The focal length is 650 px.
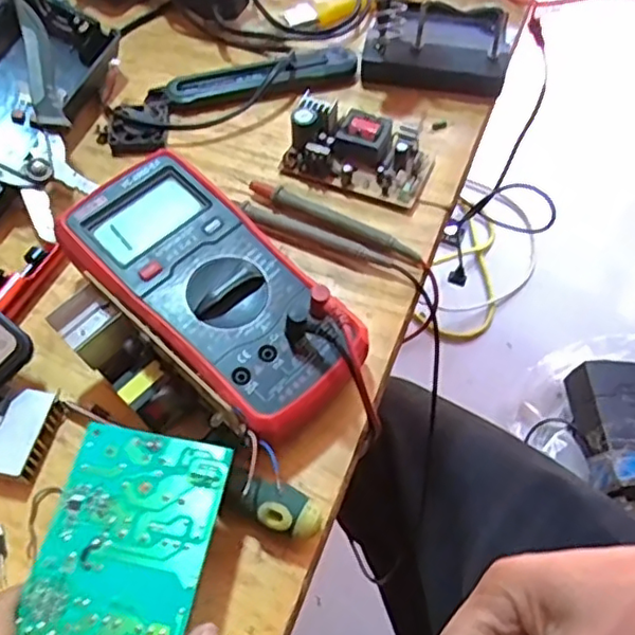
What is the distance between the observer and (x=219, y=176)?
0.460m

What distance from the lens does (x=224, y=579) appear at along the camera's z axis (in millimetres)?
323

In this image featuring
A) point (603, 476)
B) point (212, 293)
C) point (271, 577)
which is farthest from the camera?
point (603, 476)

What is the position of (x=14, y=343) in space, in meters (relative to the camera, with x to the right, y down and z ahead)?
(-0.165, 0.014, 0.355)

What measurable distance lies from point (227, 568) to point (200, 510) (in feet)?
0.154

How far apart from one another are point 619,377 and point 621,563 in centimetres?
64.7

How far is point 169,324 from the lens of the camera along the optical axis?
0.349 metres

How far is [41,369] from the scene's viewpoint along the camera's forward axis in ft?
1.264

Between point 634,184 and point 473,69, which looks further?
point 634,184

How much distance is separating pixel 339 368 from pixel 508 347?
2.470 ft

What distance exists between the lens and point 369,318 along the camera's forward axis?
40.2 cm

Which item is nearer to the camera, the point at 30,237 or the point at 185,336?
the point at 185,336

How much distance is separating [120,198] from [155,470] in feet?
0.550

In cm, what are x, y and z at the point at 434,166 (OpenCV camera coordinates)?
(8.2, -10.6, 46.0)

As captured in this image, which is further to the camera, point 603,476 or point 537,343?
point 537,343

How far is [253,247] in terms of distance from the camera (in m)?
0.376

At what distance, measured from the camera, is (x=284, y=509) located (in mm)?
317

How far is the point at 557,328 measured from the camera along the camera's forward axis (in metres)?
1.043

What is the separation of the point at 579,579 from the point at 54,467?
0.276 m

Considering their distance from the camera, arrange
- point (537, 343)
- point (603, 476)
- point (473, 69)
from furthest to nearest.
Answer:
1. point (537, 343)
2. point (603, 476)
3. point (473, 69)

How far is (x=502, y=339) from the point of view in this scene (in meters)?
1.039

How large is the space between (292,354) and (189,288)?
6.8 centimetres

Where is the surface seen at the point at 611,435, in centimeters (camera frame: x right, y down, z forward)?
(38.4, 15.4, 85.5)
